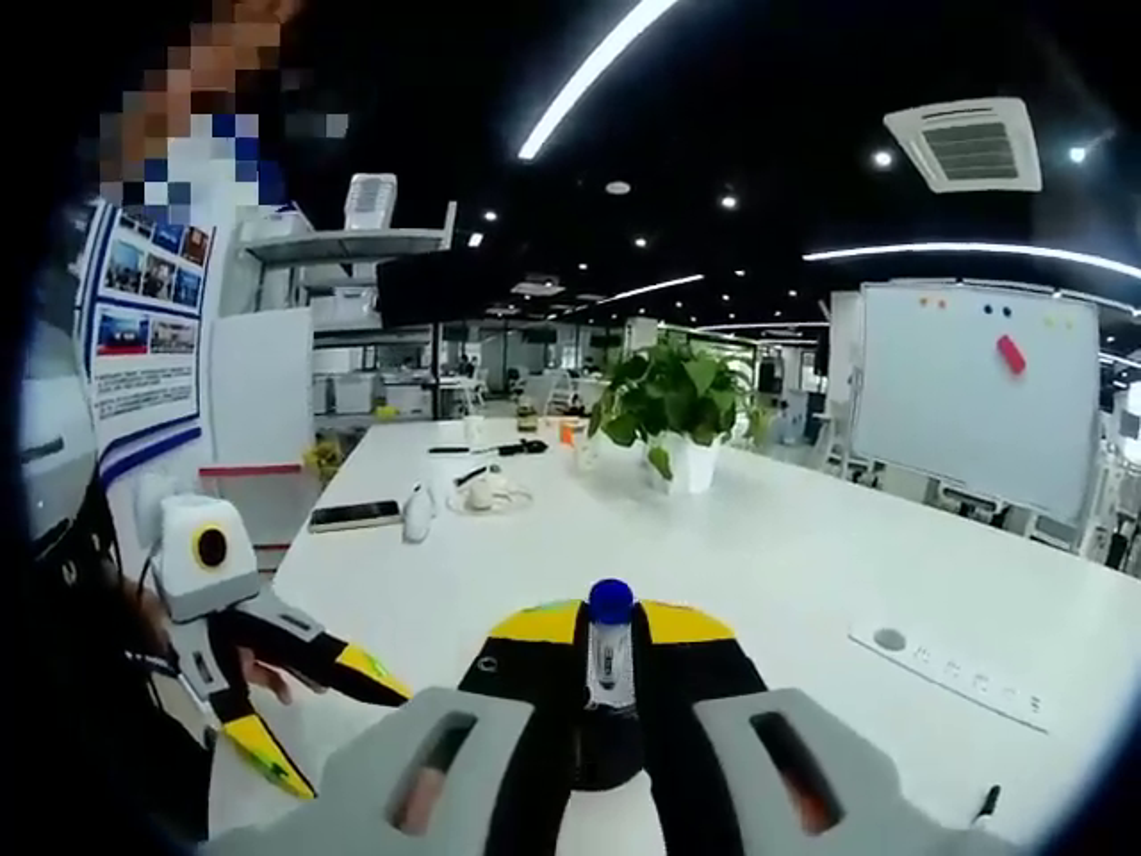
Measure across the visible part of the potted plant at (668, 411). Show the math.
Physical size: about 24.5 cm
Opposite edges: (610, 383), (723, 438)
Apparent size = sqrt((723 - 610)^2 + (438 - 383)^2) = 126 px
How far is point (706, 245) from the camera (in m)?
3.967
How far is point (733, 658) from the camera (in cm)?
7.0
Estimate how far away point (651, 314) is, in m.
4.867
